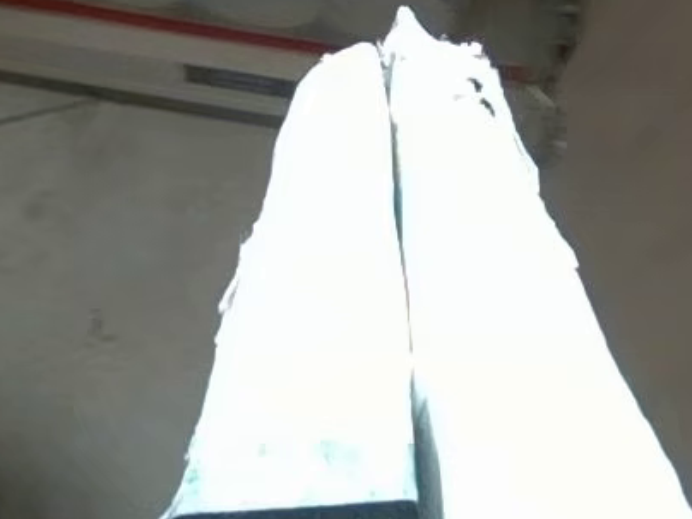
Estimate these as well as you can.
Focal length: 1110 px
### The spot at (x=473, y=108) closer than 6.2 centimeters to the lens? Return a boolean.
False

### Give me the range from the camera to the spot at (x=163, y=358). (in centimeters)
71.9 centimeters

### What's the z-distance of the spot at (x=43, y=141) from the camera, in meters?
0.747 meters

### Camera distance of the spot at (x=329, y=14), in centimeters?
62.4 centimeters

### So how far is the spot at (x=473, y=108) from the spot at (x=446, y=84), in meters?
0.005 meters

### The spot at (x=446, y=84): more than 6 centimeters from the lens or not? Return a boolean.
True

